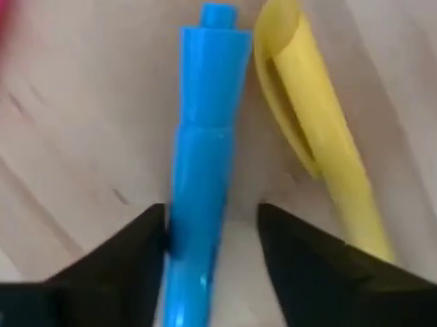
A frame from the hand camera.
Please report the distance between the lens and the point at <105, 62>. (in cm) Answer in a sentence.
The z-distance from the camera to the point at <105, 62> is 10 cm.
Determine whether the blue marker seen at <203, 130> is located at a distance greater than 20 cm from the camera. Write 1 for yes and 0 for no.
0
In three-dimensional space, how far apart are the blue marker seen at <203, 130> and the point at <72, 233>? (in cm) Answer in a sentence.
The distance from the blue marker seen at <203, 130> to the point at <72, 233> is 7 cm.
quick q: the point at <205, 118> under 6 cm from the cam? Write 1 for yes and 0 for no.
0
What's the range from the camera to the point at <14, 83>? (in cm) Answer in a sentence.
From the lens, the point at <14, 83> is about 10 cm away.
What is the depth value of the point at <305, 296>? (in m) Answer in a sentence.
In this image, the depth of the point at <305, 296> is roughly 0.08 m.
